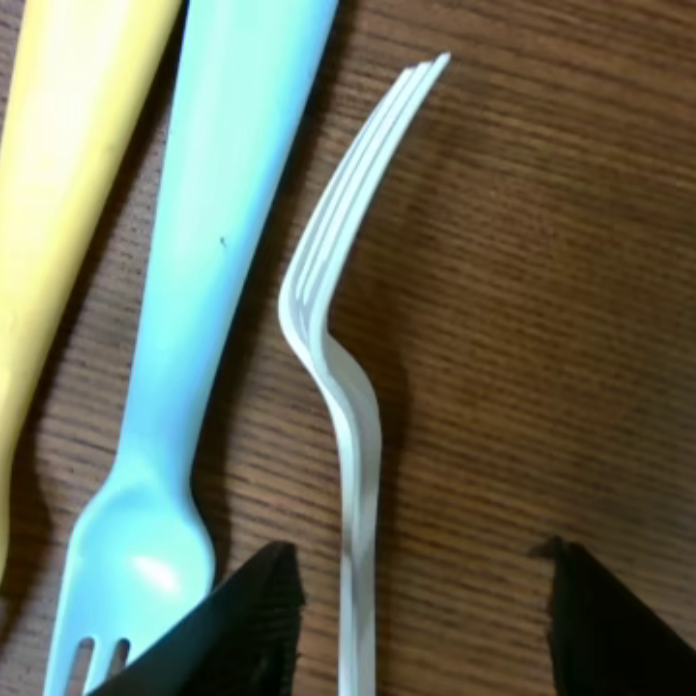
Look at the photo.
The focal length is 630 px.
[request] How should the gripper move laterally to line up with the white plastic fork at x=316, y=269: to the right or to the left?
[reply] Left
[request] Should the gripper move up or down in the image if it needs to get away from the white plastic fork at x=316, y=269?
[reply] Down
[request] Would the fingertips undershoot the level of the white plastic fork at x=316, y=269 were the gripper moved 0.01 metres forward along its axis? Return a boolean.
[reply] True
